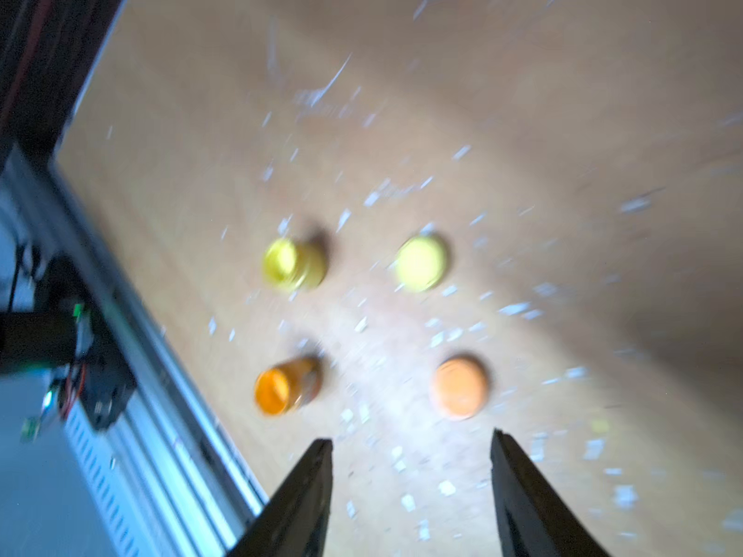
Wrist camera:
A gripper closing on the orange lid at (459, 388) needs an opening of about 3.9 centimetres.
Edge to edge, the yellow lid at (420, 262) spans 3.4 centimetres.
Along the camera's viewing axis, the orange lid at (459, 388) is 19.1 centimetres out.
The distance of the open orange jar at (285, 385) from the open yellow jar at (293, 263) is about 7.7 centimetres.
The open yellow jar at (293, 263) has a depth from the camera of 21.7 centimetres.
